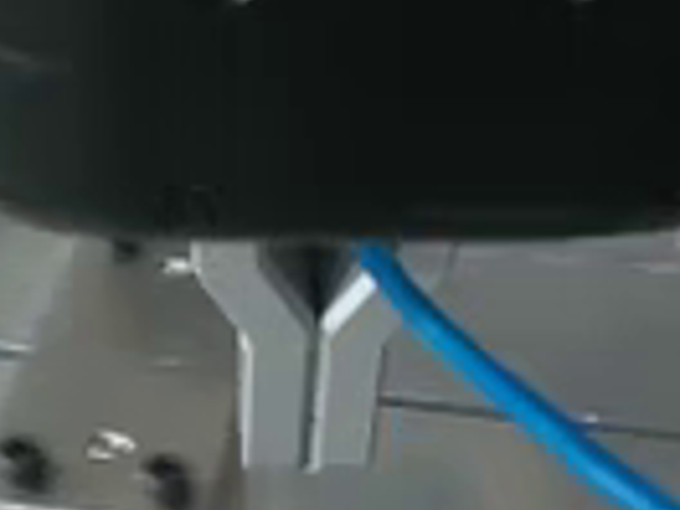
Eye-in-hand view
The z-distance from the camera to the spot at pixel (425, 502) is 310 mm.
Relative to the camera, the spot at pixel (234, 455) sits at a depth of 319 mm.
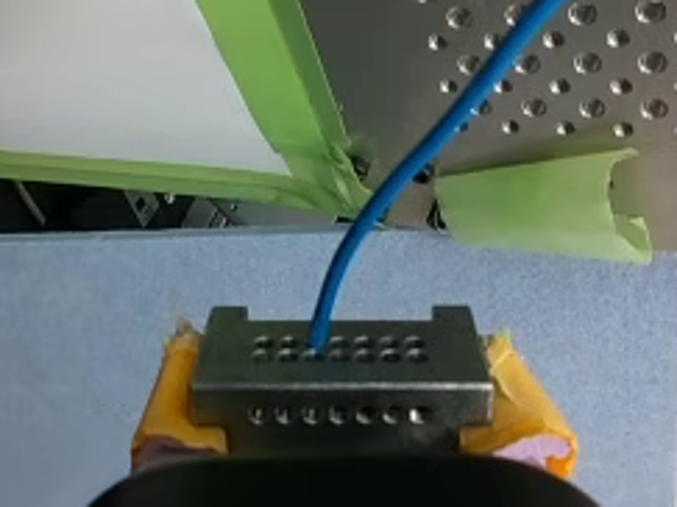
The z-distance from the camera to the spot at pixel (20, 271) is 477 mm.
Relative to the camera, the spot at pixel (190, 249) sits at a depth of 434 mm.
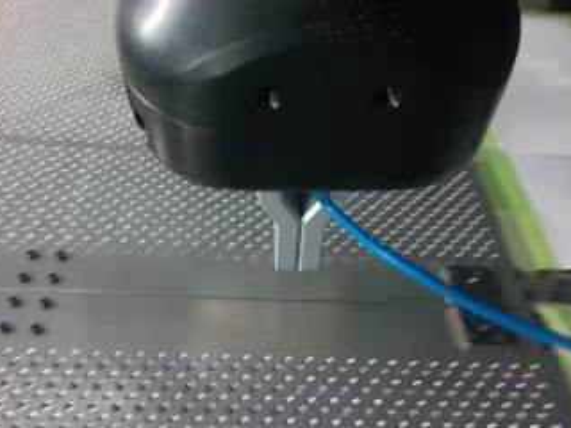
The z-distance from the camera to the spot at pixel (31, 31) is 882 mm.
Relative to the camera, the spot at pixel (272, 389) sits at a depth of 490 mm.
